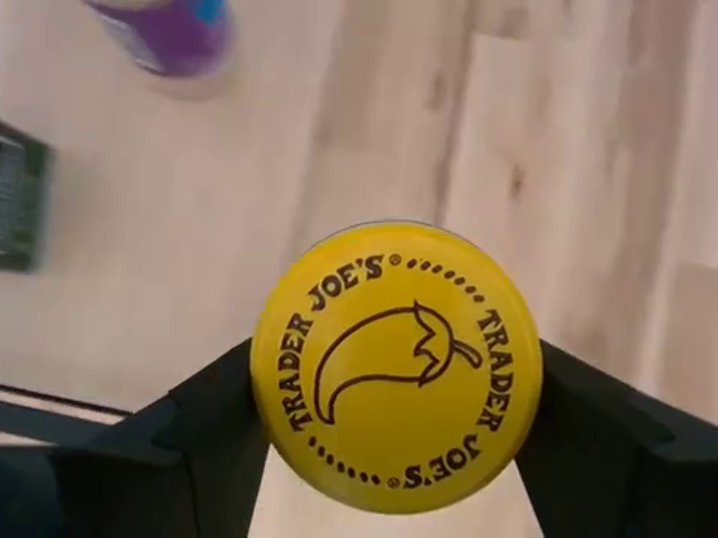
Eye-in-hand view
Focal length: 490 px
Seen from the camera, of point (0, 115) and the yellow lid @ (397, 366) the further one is point (0, 115).
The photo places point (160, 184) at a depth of 20.8cm.
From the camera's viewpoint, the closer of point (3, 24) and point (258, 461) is point (258, 461).
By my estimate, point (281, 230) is 21.0cm from the camera.
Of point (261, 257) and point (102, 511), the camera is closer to point (102, 511).
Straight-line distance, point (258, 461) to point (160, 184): 15.5cm.
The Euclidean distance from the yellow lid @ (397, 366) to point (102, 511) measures 4.3cm.
